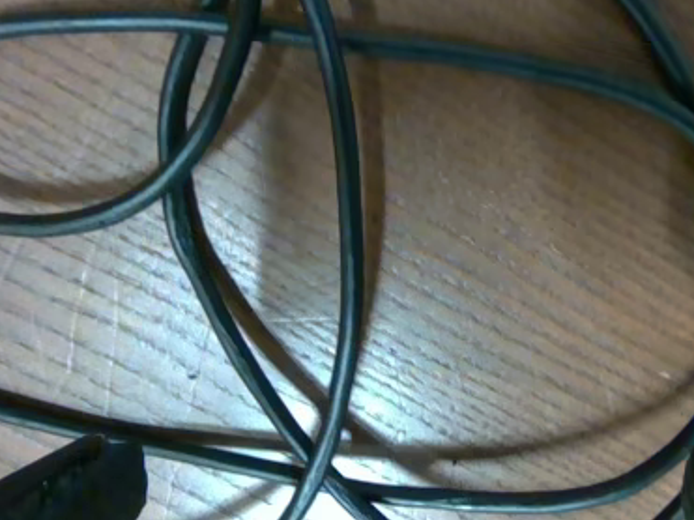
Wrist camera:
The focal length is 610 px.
The distance separating the surface at [687, 217] and the surface at [620, 137] is roughly 2.4 cm.
The surface at [10, 126] lies at roughly 13.5 cm from the camera.
The camera sees the surface at [651, 277] at a depth of 12.8 cm.
A straight line from the surface at [651, 277] to the surface at [21, 197] would be 13.9 cm long.
Relative to the camera, the surface at [204, 144] sits at a depth of 12.3 cm.
The camera depth at the surface at [21, 197] is 13.9 cm.
The surface at [620, 137] has a depth from the camera of 12.1 cm.
From where the picture was taken, the surface at [257, 191] is about 13.3 cm away.
